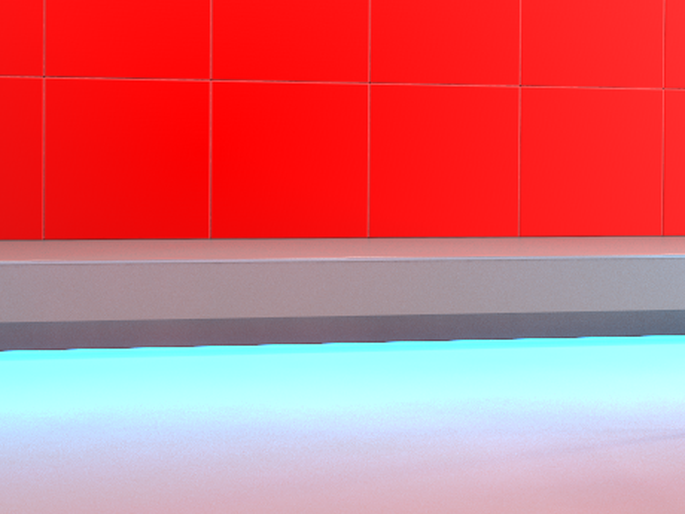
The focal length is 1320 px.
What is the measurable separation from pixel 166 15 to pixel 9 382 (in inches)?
58.2

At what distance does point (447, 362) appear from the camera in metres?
3.34

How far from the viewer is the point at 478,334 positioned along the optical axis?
3734 millimetres

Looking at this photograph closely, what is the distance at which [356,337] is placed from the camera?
3.70 metres

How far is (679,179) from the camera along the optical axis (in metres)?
4.38

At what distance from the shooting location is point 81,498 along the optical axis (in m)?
2.09

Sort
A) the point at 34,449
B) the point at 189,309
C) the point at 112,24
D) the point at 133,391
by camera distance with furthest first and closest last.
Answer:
the point at 112,24 → the point at 189,309 → the point at 133,391 → the point at 34,449

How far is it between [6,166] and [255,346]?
3.50 feet

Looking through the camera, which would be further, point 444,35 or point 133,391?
point 444,35

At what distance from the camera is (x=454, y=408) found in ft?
9.00

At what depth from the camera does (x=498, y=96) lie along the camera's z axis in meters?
4.29

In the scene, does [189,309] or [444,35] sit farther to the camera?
[444,35]

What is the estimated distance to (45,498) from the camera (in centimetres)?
209

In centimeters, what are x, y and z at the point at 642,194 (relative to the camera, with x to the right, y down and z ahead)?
(101, -21, 437)

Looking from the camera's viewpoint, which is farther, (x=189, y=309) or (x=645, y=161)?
(x=645, y=161)

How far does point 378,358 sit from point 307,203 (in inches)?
37.9

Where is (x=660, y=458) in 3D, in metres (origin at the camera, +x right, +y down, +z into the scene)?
(0.55, 0.35, 2.28)

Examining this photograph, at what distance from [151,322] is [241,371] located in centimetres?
50

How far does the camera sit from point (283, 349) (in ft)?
11.8

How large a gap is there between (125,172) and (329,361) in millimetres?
1160

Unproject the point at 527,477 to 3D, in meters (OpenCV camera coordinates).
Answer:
(0.30, 0.36, 2.16)

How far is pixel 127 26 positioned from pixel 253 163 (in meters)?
0.57

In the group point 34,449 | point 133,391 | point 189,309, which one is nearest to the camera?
point 34,449
